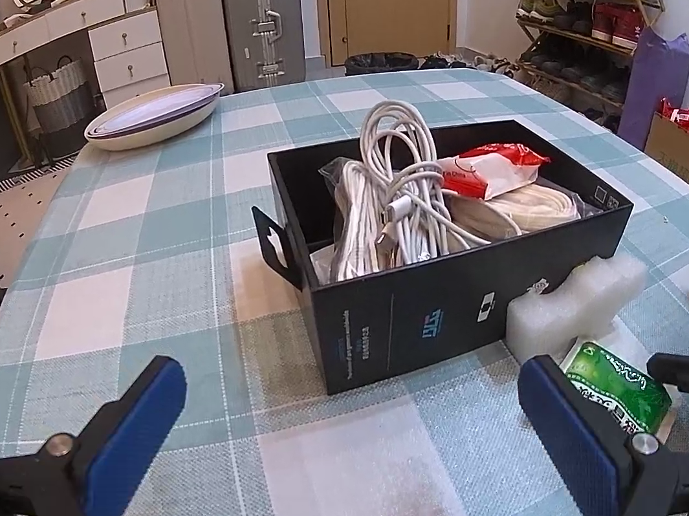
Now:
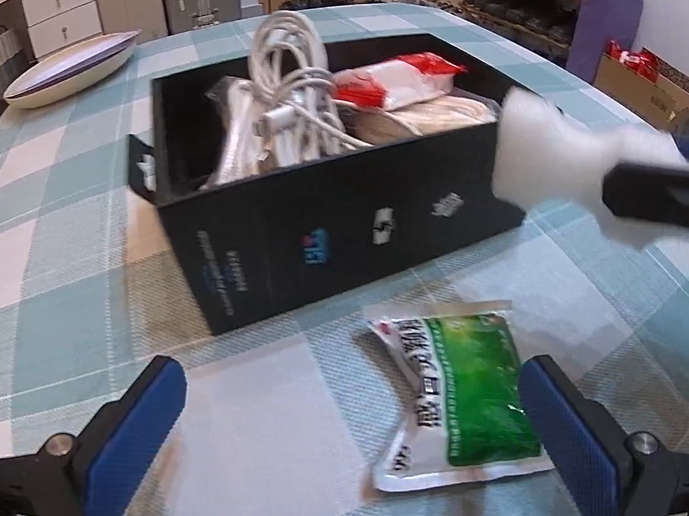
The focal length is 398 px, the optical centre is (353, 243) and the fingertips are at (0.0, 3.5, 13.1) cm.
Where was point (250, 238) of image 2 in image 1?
[382, 317]
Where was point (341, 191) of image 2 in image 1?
[460, 281]
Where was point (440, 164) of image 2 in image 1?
[537, 257]
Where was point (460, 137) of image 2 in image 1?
[555, 234]
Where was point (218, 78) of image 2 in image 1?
[332, 158]
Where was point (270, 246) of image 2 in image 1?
[395, 323]
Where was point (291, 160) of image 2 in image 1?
[411, 248]
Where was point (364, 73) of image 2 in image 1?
[466, 164]
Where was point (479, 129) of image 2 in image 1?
[568, 227]
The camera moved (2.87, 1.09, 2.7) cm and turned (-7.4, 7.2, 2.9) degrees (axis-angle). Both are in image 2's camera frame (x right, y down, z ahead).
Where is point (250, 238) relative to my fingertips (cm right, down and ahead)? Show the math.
Match in image 1: (382, 317)
Lens distortion: small
Without the rotation = (382, 317) rotated by (7.4, -7.2, -2.9) degrees = (334, 264)
Disparity in x = 334 - 250 = 84 px
Pixels from centre = 334 - 353 = -19 px
Depth = (focal length · move right - pixels from centre · move ahead) / disparity = (398 · 2.87 - (-19) · 2.7) / 84 = (1142.26 - (-51.3)) / 84 = 1193.56 / 84 = 14.2 cm
Right of the camera = (x - centre x) · depth / focal length = (250 - 353) · 14.2 / 398 = -3.7 cm
Down from the camera = (y - centre y) · depth / focal length = (238 - 243) · 14.2 / 398 = -0.2 cm
Offset = (right, down, depth) - fingertips = (-3.7, -0.2, 14.2) - (0.0, 3.5, 13.1) = (-3.7, -3.7, 1.1) cm
Between the fingers? no
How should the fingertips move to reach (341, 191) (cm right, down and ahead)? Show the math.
Match in image 1: (460, 281)
Lens distortion: small
Without the rotation = (460, 281) rotated by (7.4, -7.2, -2.9) degrees = (408, 225)
Disparity in x = 408 - 341 = 67 px
Pixels from centre = 408 - 353 = 55 px
Depth = (focal length · move right - pixels from centre · move ahead) / disparity = (398 · 2.87 - 55 · 2.7) / 67 = (1142.26 - 148.5) / 67 = 993.76 / 67 = 14.8 cm
Right of the camera = (x - centre x) · depth / focal length = (341 - 353) · 14.8 / 398 = -0.4 cm
Down from the camera = (y - centre y) · depth / focal length = (191 - 243) · 14.8 / 398 = -1.9 cm
Offset = (right, down, depth) - fingertips = (-0.4, -1.9, 14.8) - (0.0, 3.5, 13.1) = (-0.4, -5.4, 1.7) cm
Between the fingers? no
